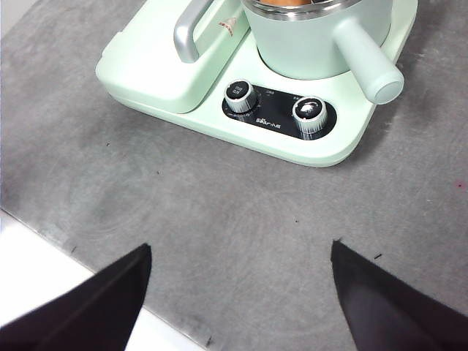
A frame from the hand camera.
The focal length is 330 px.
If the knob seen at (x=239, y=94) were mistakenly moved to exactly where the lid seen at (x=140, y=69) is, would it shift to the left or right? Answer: left
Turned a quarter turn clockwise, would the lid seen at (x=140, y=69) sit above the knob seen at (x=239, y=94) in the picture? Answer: yes
